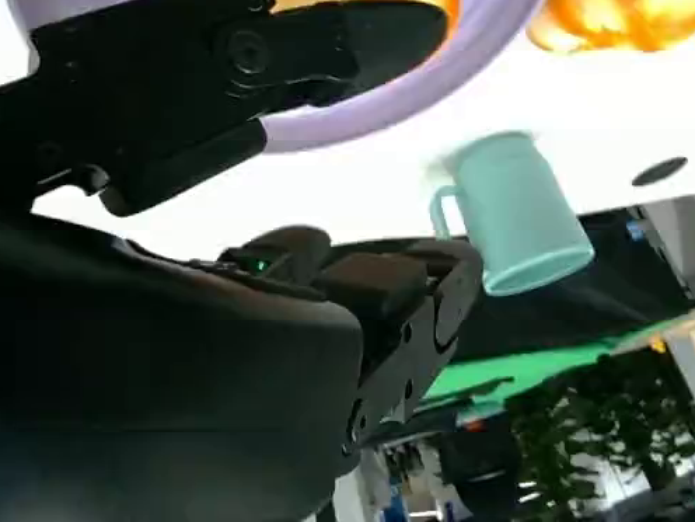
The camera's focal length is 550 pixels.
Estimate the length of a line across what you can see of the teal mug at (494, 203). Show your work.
Actual size ≈ 11.3 cm
Edges: (465, 148), (538, 286)
Size in the image = √((538 − 465)² + (286 − 148)²) = 156 px
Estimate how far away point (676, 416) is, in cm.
349.3
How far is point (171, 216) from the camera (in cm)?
36.1
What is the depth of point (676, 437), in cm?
349.2
